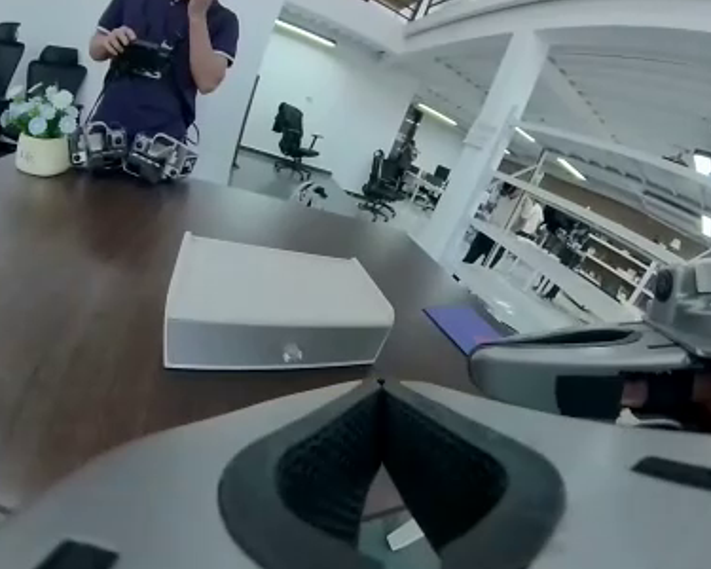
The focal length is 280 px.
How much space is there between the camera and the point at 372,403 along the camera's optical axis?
100 mm

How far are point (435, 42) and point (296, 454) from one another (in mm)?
4151

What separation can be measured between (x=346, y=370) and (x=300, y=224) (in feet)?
1.533

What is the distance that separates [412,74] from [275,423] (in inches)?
240.14

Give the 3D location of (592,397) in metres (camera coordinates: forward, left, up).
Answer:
(0.098, -0.100, -0.052)

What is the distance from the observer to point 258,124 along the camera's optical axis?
14.412 ft

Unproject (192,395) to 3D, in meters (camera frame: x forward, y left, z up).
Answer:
(0.250, 0.154, -0.108)

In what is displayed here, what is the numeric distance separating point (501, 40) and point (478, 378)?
3.239 meters

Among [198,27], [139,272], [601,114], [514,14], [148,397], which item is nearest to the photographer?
[148,397]

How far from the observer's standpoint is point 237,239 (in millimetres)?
529

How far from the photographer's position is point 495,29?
72.41 inches

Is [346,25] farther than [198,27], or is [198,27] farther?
[346,25]

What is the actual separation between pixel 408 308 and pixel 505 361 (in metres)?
0.422

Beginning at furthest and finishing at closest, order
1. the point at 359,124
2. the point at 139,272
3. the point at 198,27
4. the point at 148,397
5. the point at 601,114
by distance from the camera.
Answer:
the point at 359,124 → the point at 601,114 → the point at 198,27 → the point at 139,272 → the point at 148,397

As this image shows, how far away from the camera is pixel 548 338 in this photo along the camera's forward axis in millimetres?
143

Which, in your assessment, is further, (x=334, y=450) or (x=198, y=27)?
(x=198, y=27)

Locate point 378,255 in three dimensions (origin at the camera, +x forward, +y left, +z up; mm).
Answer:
(739, -59, 77)

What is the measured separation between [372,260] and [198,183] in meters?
0.527

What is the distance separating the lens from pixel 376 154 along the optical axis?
4.983 metres

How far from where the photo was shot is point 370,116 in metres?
4.814

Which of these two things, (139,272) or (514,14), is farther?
(514,14)

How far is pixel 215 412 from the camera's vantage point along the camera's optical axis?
247 mm

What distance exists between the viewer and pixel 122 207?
1.492 ft
